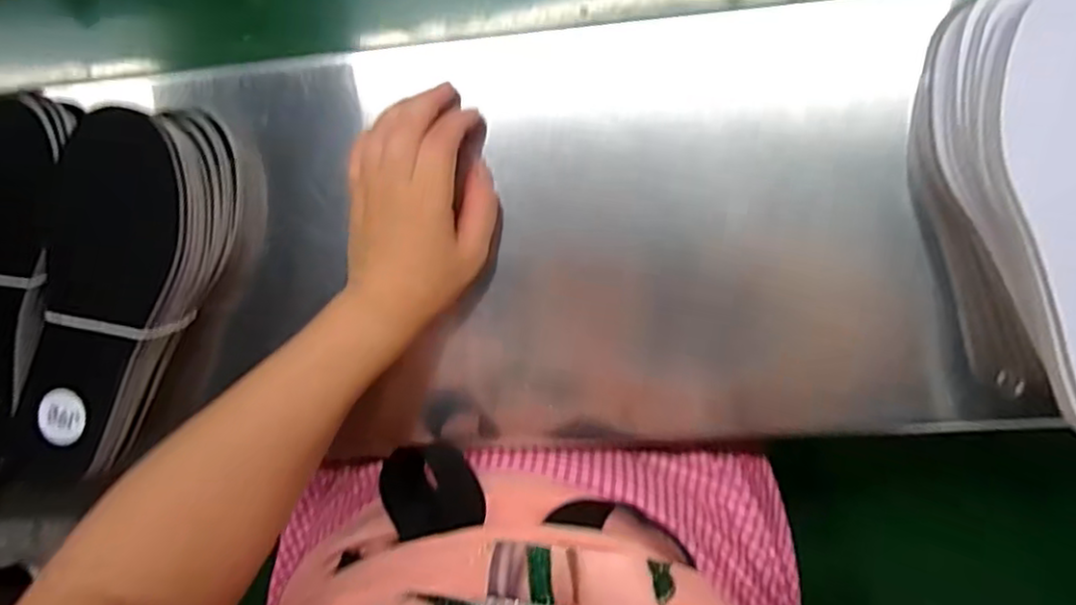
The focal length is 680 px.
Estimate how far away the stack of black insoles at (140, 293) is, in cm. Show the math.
Edge pixels: (163, 112), (95, 478)
Physical size ≈ 21.3 cm
Size in pixels = sqrt((163 - 95)^2 + (478 - 112)^2) = 372 px
Distance from the camera = focal length * physical size / size in pixels = 680 * 21.3 / 372 = 38.9 cm
